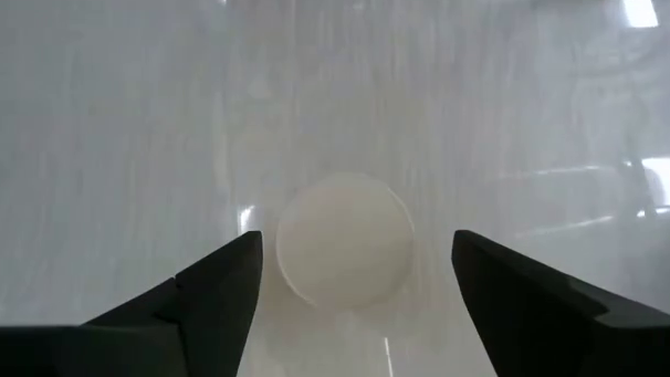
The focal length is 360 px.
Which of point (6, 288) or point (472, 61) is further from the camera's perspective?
point (472, 61)

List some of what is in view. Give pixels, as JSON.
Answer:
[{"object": "orange medicine bottle", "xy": [344, 238]}]

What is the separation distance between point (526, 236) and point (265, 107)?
146 millimetres

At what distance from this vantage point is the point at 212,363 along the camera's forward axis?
0.241 ft

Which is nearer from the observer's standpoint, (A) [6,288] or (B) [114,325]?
(B) [114,325]

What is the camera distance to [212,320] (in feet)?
0.237

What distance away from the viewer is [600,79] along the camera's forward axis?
0.661 ft

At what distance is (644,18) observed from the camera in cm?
21.6

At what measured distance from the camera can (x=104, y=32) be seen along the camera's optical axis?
0.191 metres

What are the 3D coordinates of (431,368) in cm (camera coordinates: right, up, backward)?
(4.4, -8.2, -16.3)

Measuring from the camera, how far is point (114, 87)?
0.183m

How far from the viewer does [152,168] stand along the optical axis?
173mm

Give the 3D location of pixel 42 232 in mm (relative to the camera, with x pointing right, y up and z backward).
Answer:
(-136, -21, -165)

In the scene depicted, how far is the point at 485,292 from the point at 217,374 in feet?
0.225

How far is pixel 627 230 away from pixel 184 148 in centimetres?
22.6

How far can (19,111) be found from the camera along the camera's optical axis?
0.576 feet

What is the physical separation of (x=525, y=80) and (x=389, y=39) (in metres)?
0.078

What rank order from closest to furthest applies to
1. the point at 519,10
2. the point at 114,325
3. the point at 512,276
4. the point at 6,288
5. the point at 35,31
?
the point at 114,325 < the point at 512,276 < the point at 6,288 < the point at 35,31 < the point at 519,10
